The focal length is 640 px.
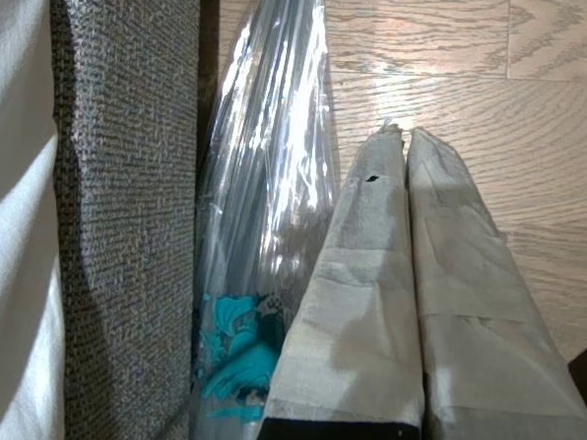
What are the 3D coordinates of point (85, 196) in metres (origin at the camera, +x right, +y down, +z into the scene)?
(-0.092, -0.011, 0.293)

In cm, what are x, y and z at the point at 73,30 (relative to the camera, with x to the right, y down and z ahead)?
(-9.5, -8.2, 27.8)

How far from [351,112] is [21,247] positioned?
392 mm

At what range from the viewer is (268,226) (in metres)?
0.527

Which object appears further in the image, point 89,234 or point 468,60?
point 468,60

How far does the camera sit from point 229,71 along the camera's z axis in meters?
0.561

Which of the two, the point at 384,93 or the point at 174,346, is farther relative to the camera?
the point at 384,93

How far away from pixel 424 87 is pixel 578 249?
0.675 feet

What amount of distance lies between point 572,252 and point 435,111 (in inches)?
7.12

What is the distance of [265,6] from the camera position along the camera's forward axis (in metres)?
0.558

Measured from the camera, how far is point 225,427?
529mm

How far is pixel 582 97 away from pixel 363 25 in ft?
0.693

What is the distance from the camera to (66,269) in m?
0.288

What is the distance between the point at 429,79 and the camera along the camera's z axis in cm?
57.5

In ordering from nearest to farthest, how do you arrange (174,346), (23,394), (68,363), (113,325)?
1. (23,394)
2. (68,363)
3. (113,325)
4. (174,346)

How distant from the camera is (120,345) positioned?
1.111 ft

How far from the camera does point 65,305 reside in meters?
0.283

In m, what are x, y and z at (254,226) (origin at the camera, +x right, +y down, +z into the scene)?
(-0.031, 0.005, 0.527)

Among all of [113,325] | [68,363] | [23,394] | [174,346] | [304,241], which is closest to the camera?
[23,394]

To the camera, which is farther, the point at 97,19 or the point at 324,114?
the point at 324,114

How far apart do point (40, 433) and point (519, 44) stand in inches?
19.51

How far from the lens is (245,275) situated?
0.521 metres

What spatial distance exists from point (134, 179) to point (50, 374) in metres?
0.118
